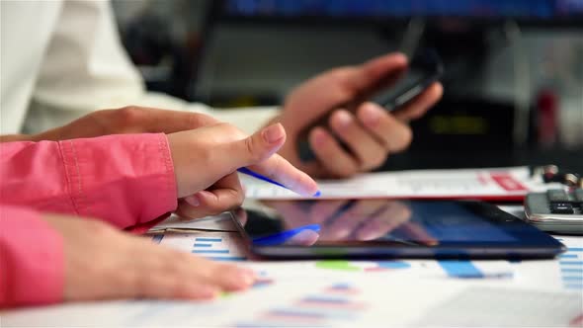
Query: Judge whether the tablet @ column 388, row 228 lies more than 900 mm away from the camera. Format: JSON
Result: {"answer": false}
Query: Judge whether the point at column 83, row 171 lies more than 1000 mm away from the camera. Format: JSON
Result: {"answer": false}
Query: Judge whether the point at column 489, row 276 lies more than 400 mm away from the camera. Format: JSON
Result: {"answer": true}
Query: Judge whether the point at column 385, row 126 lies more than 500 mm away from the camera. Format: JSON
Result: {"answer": true}
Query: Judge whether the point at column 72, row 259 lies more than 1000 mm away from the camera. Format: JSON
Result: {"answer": false}
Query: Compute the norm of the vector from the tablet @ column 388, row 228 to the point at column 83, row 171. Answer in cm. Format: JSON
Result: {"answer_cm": 19.9}
